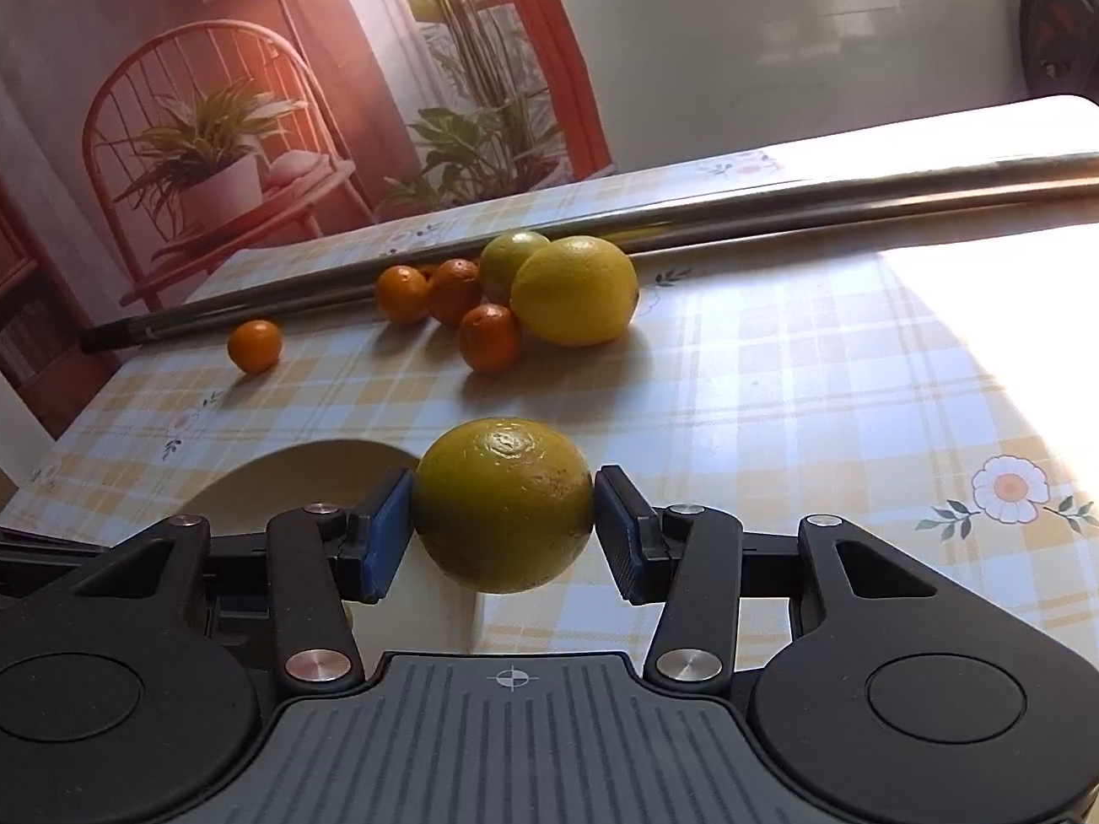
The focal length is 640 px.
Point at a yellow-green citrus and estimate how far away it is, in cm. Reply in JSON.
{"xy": [505, 503], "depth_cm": 12.7}
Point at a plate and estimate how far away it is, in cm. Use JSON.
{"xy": [315, 474], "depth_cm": 28.7}
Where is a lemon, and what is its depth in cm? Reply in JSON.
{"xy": [574, 290], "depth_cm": 29.5}
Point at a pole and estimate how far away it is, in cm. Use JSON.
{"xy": [871, 187], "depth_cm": 30.3}
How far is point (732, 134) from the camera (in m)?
1.345
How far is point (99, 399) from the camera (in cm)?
52.0
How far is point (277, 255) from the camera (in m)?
0.652
